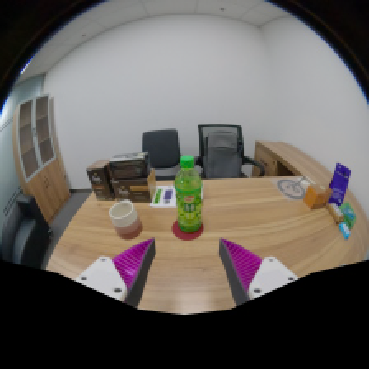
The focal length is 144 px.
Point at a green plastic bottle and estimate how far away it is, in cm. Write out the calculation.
Position in the image: (190, 193)
Endpoints: (177, 194), (200, 194)
Span in pixels = 200 - 177 = 23 px
Physical span ≈ 5.2 cm
Distance from the camera = focal length · physical span / span in pixels = 144 · 5.2 / 23 = 32.6 cm
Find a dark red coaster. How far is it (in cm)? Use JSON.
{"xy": [188, 233], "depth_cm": 37.7}
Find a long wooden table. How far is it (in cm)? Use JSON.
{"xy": [247, 231], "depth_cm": 36.4}
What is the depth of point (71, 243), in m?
0.322
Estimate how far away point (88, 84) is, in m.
1.181
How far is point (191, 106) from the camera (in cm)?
140.4
